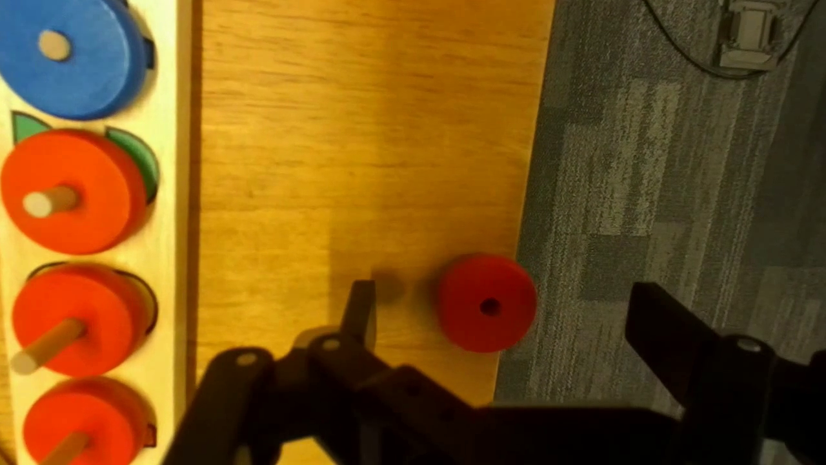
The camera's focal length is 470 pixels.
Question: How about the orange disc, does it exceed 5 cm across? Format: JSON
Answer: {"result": false}

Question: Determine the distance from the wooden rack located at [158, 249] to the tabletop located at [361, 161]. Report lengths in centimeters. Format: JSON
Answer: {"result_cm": 7.1}

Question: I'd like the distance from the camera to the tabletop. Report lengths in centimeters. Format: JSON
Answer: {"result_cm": 16.1}

